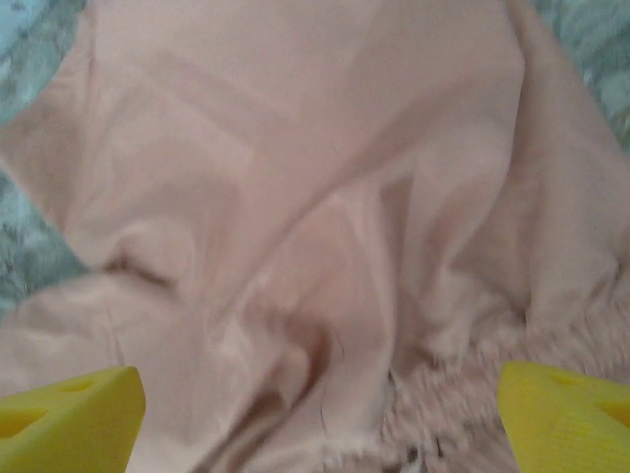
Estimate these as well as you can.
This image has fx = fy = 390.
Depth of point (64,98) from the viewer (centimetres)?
Point (64,98) sits about 34.8 cm away.
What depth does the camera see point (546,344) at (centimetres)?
The depth is 18.3 cm.
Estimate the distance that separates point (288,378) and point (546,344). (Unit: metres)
That's roughly 0.145 m.
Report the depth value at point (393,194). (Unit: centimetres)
20.7 cm or so.
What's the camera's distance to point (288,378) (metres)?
Depth: 0.240 m.
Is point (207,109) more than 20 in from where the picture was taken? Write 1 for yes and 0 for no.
0
